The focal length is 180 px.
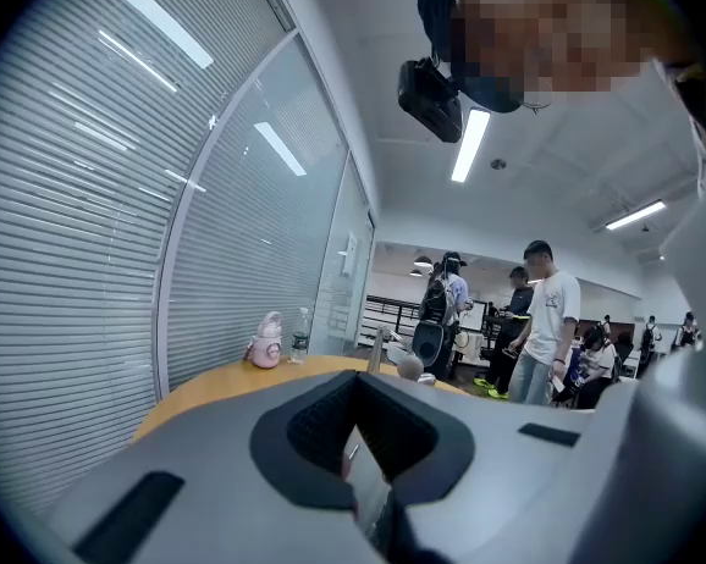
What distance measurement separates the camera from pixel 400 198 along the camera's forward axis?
361.5 centimetres

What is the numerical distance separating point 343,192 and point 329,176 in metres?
0.34

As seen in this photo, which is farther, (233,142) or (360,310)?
(360,310)

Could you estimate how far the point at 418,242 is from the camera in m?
3.47

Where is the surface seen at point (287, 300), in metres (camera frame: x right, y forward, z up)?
(-0.397, 1.079, -0.115)

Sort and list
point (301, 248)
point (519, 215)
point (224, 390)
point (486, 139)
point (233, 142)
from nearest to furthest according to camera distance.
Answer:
point (224, 390)
point (233, 142)
point (301, 248)
point (486, 139)
point (519, 215)

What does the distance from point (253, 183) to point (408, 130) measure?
9.451 ft

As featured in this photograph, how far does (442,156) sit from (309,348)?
3569 mm

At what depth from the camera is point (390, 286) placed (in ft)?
15.43

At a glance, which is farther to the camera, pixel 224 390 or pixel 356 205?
pixel 356 205

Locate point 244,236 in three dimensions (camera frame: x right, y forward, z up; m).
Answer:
(-0.446, 0.688, 0.190)

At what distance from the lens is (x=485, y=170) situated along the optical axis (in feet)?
8.84

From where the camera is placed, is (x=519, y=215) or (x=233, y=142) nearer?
(x=233, y=142)

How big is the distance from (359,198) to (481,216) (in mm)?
2809

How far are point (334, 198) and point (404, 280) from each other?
358.6 centimetres

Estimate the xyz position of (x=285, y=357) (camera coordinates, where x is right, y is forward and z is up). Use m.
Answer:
(-0.296, 0.743, -0.328)

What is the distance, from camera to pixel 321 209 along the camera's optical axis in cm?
129.9

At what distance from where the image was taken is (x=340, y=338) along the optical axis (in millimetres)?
2373

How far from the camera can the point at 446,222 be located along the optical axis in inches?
133.19

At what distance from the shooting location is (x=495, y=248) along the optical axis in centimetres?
313.6

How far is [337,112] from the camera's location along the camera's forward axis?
1116 mm

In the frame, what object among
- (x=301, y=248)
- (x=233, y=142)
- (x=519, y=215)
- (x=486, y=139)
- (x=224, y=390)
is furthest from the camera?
(x=519, y=215)

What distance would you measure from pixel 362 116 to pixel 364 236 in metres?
1.61
